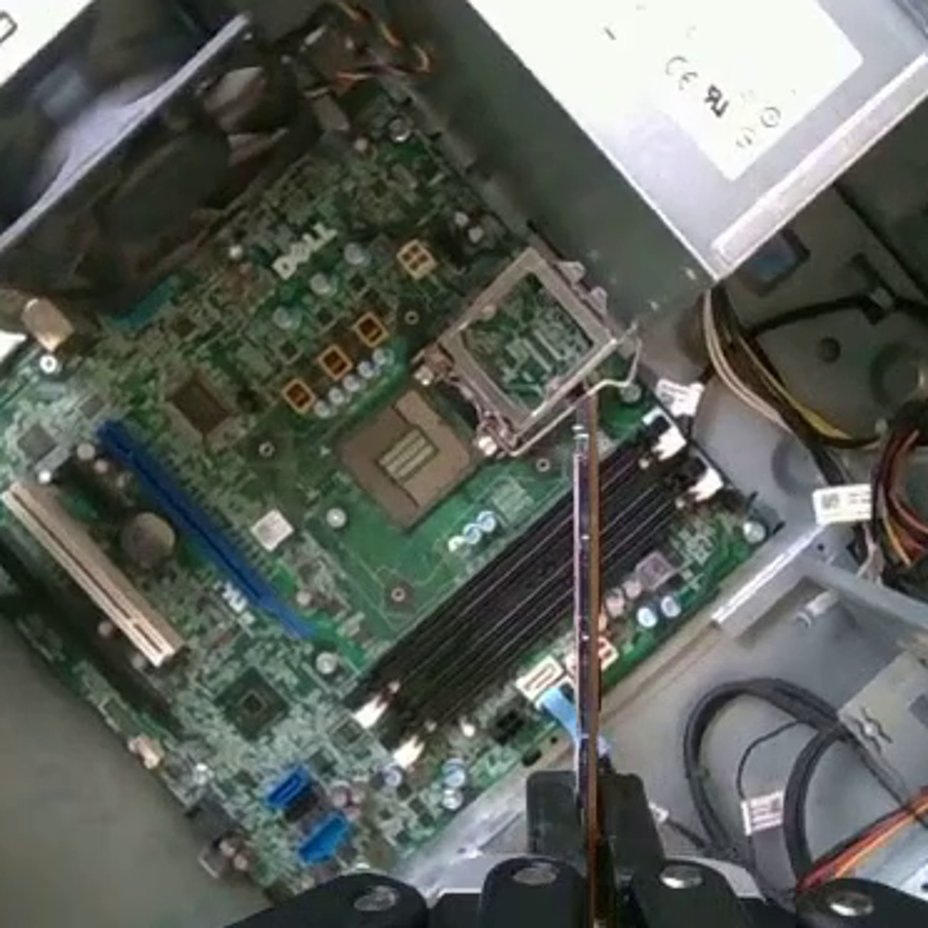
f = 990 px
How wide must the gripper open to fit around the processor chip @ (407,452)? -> 4.1 cm
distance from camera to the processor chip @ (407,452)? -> 37.8 cm
